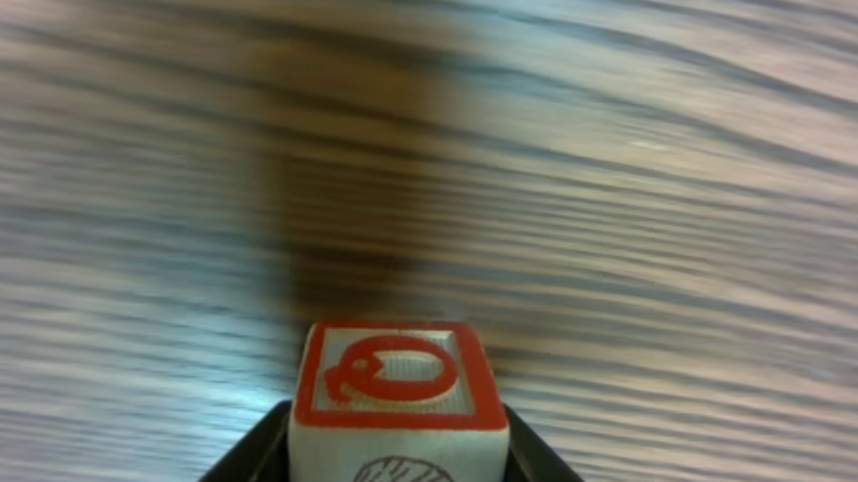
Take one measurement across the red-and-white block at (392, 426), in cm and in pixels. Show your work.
True size: about 2.9 cm
Opposite edges: (290, 426), (507, 426)
Apparent size = 507 - 290 = 217 px
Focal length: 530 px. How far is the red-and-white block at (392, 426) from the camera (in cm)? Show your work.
Depth = focal length * true size / apparent size = 530 * 2.9 / 217 = 7.1 cm
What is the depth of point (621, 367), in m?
0.10
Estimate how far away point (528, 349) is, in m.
0.10
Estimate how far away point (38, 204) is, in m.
0.09
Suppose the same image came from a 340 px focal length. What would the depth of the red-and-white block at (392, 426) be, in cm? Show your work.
Depth = focal length * true size / apparent size = 340 * 2.9 / 217 = 4.5 cm
